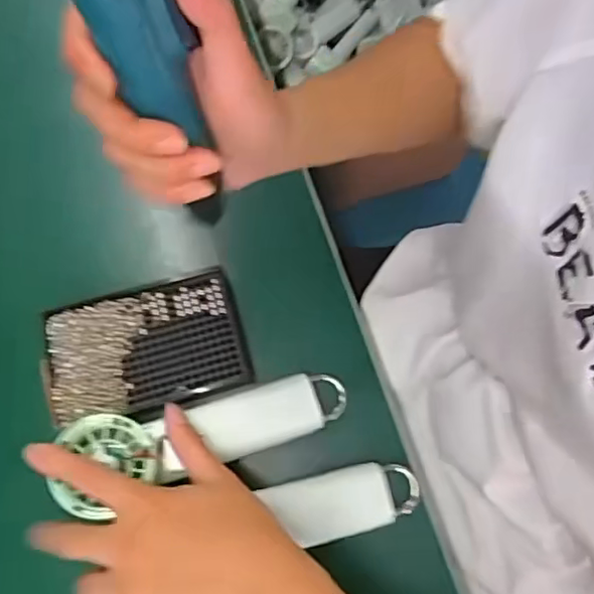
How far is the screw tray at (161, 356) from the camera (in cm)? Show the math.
Edge pixels: (44, 381), (243, 330)
Physical size: about 15.0 cm
Size in the image = sqrt((243 - 44)^2 + (381 - 330)^2) = 205 px
Focal length: about 610 px
Depth = focal length * physical size / size in the image = 610 * 15.0 / 205 = 44.6 cm
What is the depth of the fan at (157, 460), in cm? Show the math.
Edge pixels: (53, 500), (335, 377)
Physical size: about 20.8 cm
Size in the image = sqrt((335 - 53)^2 + (500 - 377)^2) = 308 px
Depth = focal length * physical size / size in the image = 610 * 20.8 / 308 = 41.2 cm
